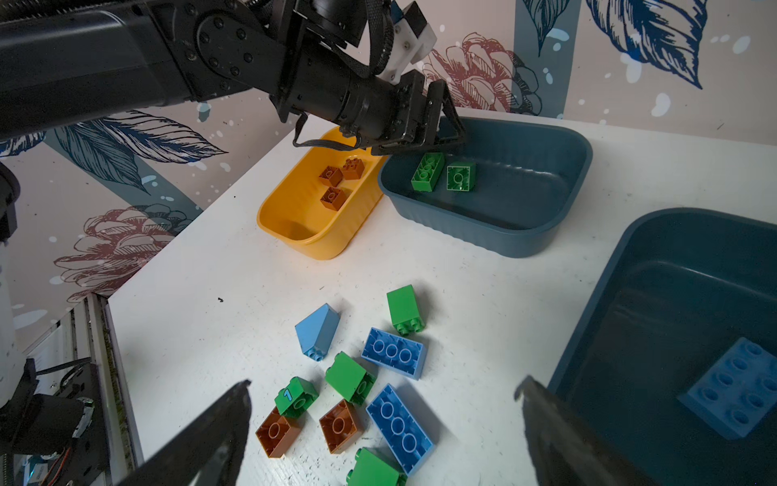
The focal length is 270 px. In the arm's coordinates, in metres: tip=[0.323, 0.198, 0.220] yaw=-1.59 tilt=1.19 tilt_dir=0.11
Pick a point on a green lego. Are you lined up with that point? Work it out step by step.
Green lego: at (295, 397)
Going straight down, the gripper lands at: (457, 447)
Gap right in the image ~ -0.158 m
Gap up in the image ~ 0.044 m
Image right, in the arm's axes = (cos(yaw), sin(yaw)) = (cos(-1.59), sin(-1.59)) = (-0.019, -1.000)
Image up, in the arm's axes = (-sin(yaw), cos(yaw)) = (1.000, -0.019)
Move = gap right * image right + gap up * image up = -0.158 * (-0.019, -1.000) + 0.044 * (1.000, -0.019) = (0.047, 0.157) m
Target = tip + move = (0.323, 0.198) + (0.047, 0.157) = (0.370, 0.355) m
Length of the move = sqrt(0.047**2 + 0.157**2) = 0.164 m
Lined up (within 0.02 m)? 0.164 >= 0.02, so no
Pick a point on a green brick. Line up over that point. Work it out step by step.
Green brick: at (349, 378)
Going straight down, the gripper lands at: (457, 447)
Gap right in the image ~ -0.096 m
Gap up in the image ~ 0.055 m
Image right, in the arm's axes = (cos(yaw), sin(yaw)) = (cos(-1.59), sin(-1.59)) = (-0.019, -1.000)
Image up, in the arm's axes = (-sin(yaw), cos(yaw)) = (1.000, -0.019)
Move = gap right * image right + gap up * image up = -0.096 * (-0.019, -1.000) + 0.055 * (1.000, -0.019) = (0.057, 0.095) m
Target = tip + move = (0.323, 0.198) + (0.057, 0.095) = (0.380, 0.293) m
Length of the move = sqrt(0.057**2 + 0.095**2) = 0.111 m
Lined up before the move (within 0.02 m)? 0.111 >= 0.02, so no
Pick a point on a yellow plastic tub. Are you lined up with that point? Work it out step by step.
Yellow plastic tub: at (295, 196)
Going straight down, the gripper lands at: (457, 447)
Gap right in the image ~ -0.225 m
Gap up in the image ~ 0.351 m
Image right, in the arm's axes = (cos(yaw), sin(yaw)) = (cos(-1.59), sin(-1.59)) = (-0.019, -1.000)
Image up, in the arm's axes = (-sin(yaw), cos(yaw)) = (1.000, -0.019)
Move = gap right * image right + gap up * image up = -0.225 * (-0.019, -1.000) + 0.351 * (1.000, -0.019) = (0.355, 0.218) m
Target = tip + move = (0.323, 0.198) + (0.355, 0.218) = (0.678, 0.416) m
Length of the move = sqrt(0.355**2 + 0.218**2) = 0.417 m
Lined up (within 0.02 m)? 0.417 >= 0.02, so no
